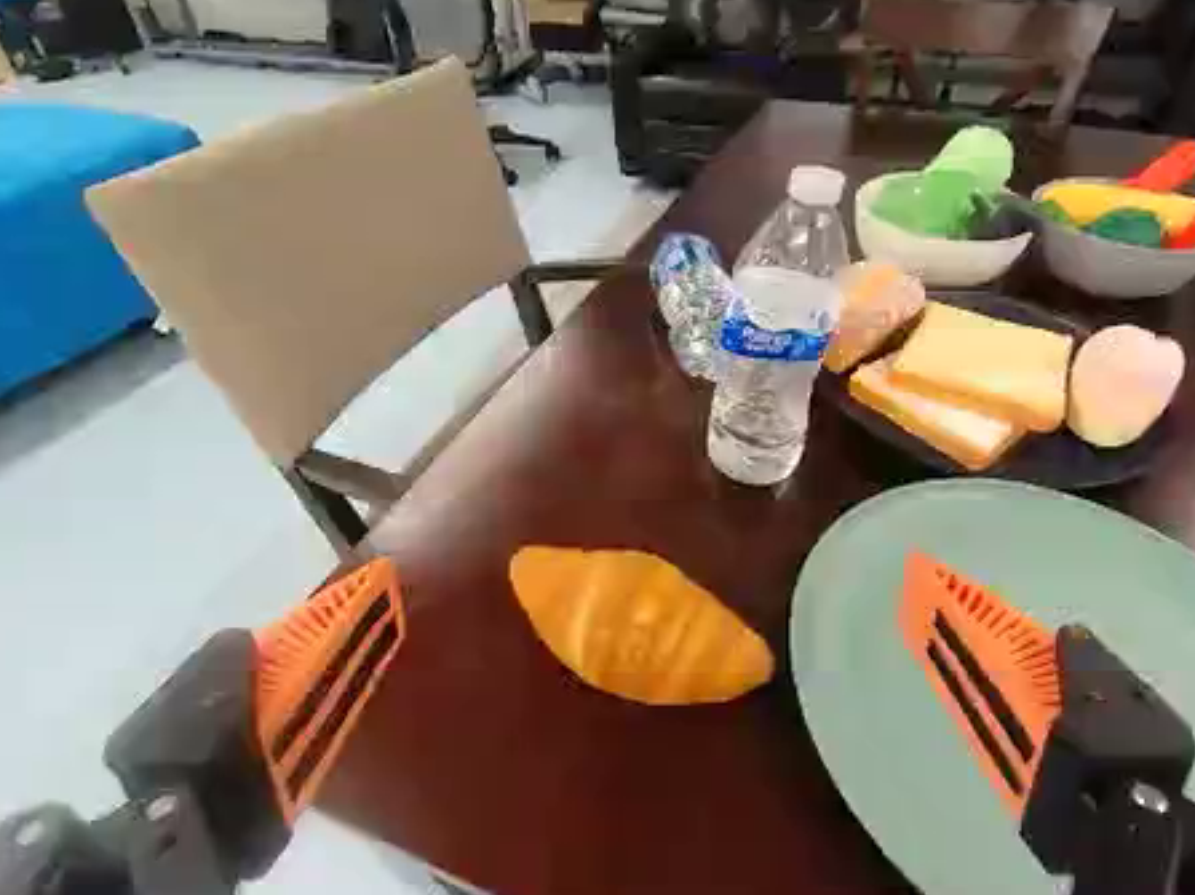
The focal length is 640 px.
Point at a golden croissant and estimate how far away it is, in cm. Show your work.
Pixel: (640, 626)
Edges: (524, 548), (732, 699)
Apparent span = sqrt((732 - 524)**2 + (699 - 548)**2) = 257 px
Physical span ~ 13.2 cm
Depth = focal length * physical span / apparent span = 640 * 13.2 / 257 = 32.9 cm
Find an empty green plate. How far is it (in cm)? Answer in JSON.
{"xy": [920, 749], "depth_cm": 29.3}
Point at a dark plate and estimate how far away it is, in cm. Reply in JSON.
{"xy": [1073, 460], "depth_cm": 43.3}
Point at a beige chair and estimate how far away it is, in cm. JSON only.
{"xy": [319, 215], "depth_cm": 68.4}
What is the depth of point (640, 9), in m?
3.186
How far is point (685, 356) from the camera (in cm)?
49.5
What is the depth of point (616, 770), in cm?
29.2
